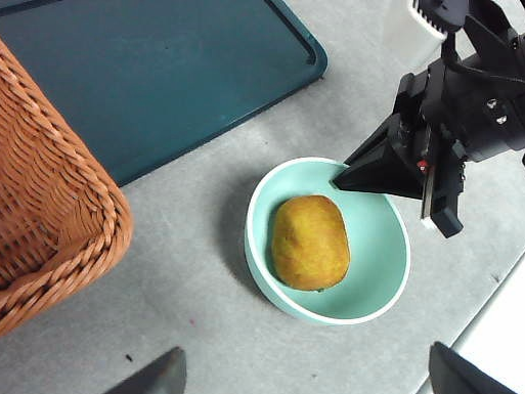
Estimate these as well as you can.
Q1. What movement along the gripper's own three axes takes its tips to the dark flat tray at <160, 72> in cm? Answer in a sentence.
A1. In the tool frame, the dark flat tray at <160, 72> is offset from the fingertips by 11.8 cm to the left, 7.1 cm up and 28.4 cm forward.

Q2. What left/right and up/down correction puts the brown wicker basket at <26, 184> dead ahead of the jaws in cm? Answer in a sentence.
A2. To face the brown wicker basket at <26, 184> head-on, the hand should translate 16.9 cm to the left and 0.8 cm up.

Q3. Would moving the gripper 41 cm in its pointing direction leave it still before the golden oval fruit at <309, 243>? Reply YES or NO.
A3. NO

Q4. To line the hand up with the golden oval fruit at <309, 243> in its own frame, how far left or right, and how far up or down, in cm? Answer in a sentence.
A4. The sideways and vertical offset from the gripper's axis to the golden oval fruit at <309, 243> is 0.1 cm to the left and 3.6 cm down.

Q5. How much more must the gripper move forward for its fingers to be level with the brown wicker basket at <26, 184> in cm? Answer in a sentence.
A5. The remaining forward travel before the fingers are even with the brown wicker basket at <26, 184> is 16.7 cm.

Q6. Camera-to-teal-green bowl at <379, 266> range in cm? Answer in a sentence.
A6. In camera coordinates, the teal-green bowl at <379, 266> has a depth of 34.5 cm.

